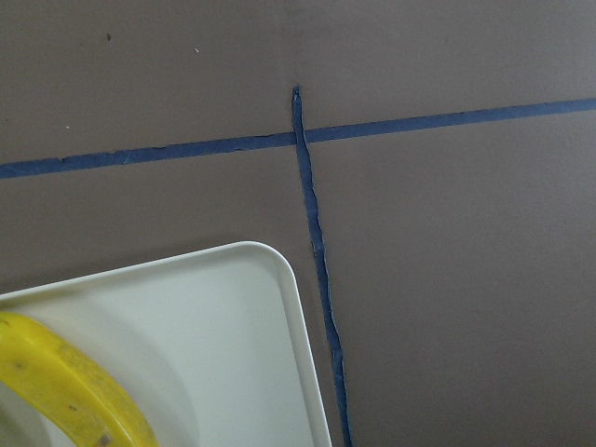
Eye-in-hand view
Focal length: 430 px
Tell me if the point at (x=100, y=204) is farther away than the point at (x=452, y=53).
No
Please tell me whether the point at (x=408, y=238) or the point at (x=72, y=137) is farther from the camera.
The point at (x=408, y=238)
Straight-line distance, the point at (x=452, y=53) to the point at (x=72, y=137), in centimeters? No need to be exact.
Around 30cm
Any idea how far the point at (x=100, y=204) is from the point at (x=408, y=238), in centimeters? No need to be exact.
Around 23cm
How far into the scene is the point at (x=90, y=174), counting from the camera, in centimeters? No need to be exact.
Around 30cm
